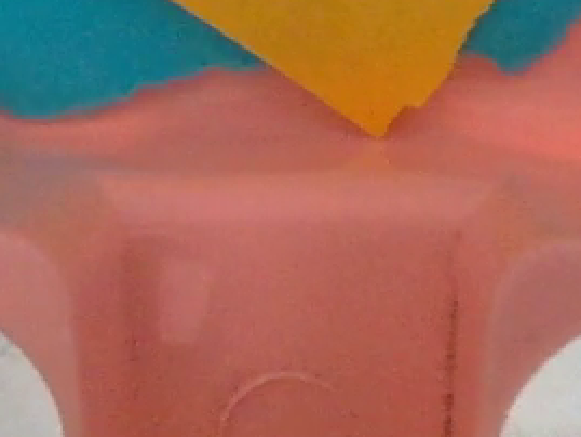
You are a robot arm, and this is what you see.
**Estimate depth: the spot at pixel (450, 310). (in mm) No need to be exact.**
About 55 mm.

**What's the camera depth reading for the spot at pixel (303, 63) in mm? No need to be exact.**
The camera is 70 mm from the spot at pixel (303, 63).

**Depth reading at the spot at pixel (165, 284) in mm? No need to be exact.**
It's about 56 mm away.

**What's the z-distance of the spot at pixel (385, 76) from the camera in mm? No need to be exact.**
71 mm from the camera.

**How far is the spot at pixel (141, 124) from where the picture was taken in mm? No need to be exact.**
About 73 mm from the camera.

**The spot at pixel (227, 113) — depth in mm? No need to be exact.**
The camera is 72 mm from the spot at pixel (227, 113).

